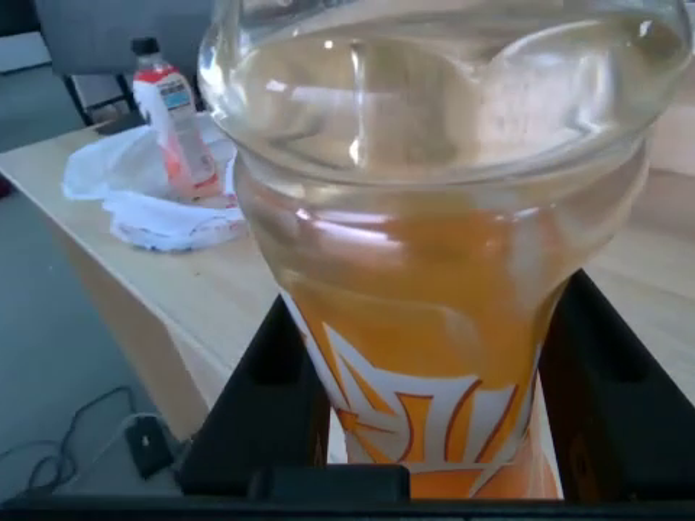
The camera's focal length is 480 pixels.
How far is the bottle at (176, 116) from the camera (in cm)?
60.8
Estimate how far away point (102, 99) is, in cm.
134.1
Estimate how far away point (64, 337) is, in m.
1.931
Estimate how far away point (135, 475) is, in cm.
140.9
